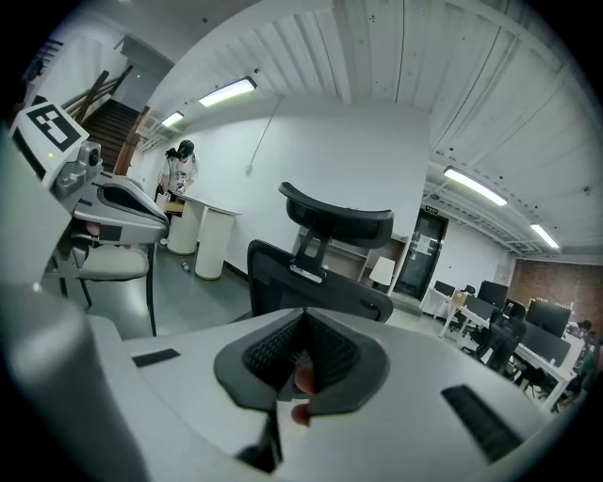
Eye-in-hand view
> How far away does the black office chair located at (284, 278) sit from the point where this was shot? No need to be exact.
roughly 17 in
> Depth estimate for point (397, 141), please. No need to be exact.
roughly 43 in
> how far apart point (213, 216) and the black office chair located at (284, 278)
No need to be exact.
roughly 46 in
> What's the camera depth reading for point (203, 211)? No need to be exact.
roughly 63 in
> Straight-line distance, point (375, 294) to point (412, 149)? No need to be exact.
roughly 59 in
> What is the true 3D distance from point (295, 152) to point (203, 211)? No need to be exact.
roughly 53 in
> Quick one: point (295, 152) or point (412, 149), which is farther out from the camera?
point (295, 152)
